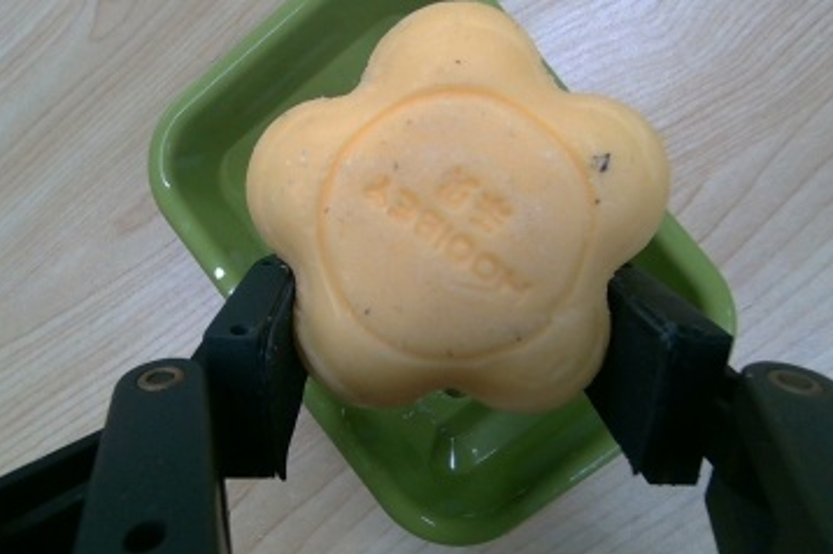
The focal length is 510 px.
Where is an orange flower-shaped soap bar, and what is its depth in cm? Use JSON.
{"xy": [459, 189], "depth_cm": 6.8}
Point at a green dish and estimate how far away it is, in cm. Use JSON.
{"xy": [461, 466], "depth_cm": 13.8}
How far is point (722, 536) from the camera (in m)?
0.069
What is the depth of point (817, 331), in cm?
13.6
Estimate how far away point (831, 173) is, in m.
0.135
